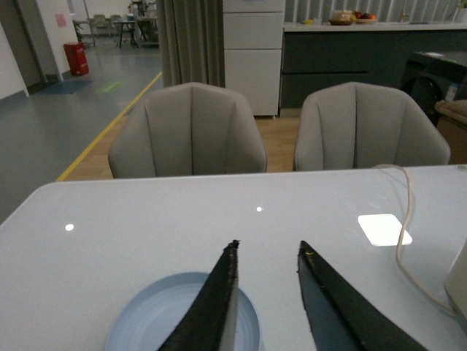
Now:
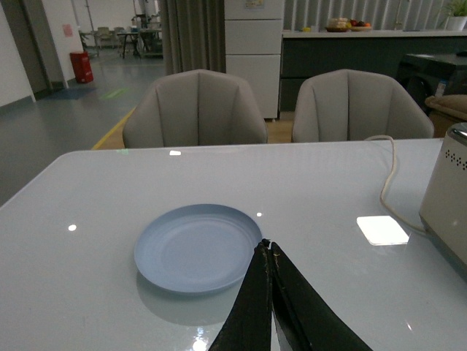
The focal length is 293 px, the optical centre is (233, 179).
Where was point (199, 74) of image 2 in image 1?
[192, 88]
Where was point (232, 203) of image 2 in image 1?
hidden
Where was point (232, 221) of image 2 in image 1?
hidden
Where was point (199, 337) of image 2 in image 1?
out of view
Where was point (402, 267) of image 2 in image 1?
out of view
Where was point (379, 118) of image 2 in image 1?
[390, 138]
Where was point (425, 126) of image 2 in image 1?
[440, 148]
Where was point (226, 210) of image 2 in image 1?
hidden
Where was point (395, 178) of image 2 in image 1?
[411, 224]
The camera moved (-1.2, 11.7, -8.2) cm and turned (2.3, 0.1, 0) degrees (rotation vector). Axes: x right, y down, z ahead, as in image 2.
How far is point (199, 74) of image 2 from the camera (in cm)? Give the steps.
In image 1: (192, 88)
Lens distortion: small
Without the rotation = (192, 88) rotated by (-2.3, -0.1, 0) degrees = (192, 101)
Parallax in y = 101 − 74 = 27 px
Pixels from centre = 101 − 179 = -78 px
Depth = (focal length × move down − pixels from centre × move ahead) / parallax = (293 × 11.7 − (-78) × (-8.2)) / 27 = (3428.1 − 639.6) / 27 = 2788.5 / 27 = 103.3 cm
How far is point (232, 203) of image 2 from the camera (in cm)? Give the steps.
In image 1: hidden, so can't triangulate
Depth ≈ 58.9 cm
